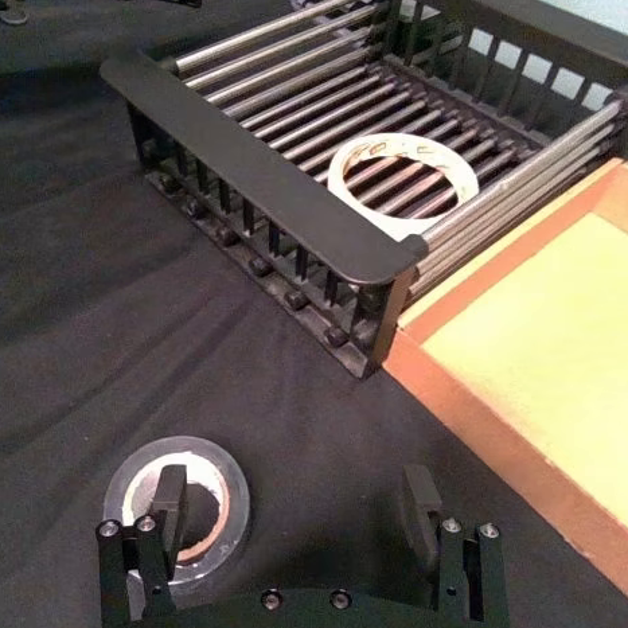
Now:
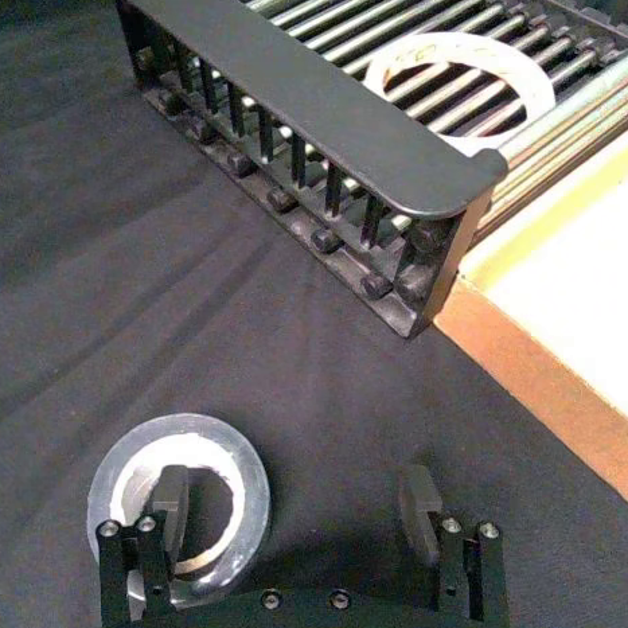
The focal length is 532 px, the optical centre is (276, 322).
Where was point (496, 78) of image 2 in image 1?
[435, 170]
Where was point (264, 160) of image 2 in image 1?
[246, 234]
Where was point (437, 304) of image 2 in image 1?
[382, 351]
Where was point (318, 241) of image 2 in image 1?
[289, 300]
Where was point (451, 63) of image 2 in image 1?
[399, 157]
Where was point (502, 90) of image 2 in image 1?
[439, 180]
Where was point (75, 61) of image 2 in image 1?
[87, 145]
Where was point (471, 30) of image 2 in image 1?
[416, 129]
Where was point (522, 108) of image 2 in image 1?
[454, 194]
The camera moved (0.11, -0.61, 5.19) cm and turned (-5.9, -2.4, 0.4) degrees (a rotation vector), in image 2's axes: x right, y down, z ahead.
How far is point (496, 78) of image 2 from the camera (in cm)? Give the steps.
In image 1: (435, 170)
Lens distortion: small
Corrected for the turn = (435, 170) rotated by (5.9, 2.4, -0.4) degrees = (465, 105)
Disparity in x = 465 - 496 = -31 px
Pixels from centre = 465 - 276 = 189 px
Depth = (focal length × move right - pixels from centre × move ahead) / disparity = (532 × 0.11 - 189 × 5.19) / (-31) = (58.52 - 980.91) / (-31) = -922.39 / (-31) = 29.8 cm
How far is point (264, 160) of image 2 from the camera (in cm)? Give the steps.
In image 1: (246, 234)
Lens distortion: small
Corrected for the turn = (246, 234) rotated by (5.9, 2.4, -0.4) degrees = (267, 177)
Disparity in y = 177 - 160 = 17 px
Pixels from centre = 177 - 322 = -145 px
Depth = (focal length × move down - pixels from centre × move ahead) / disparity = (532 × (-0.61) - (-145) × 5.19) / 17 = (-324.52 - (-752.55)) / 17 = 428.03 / 17 = 25.2 cm
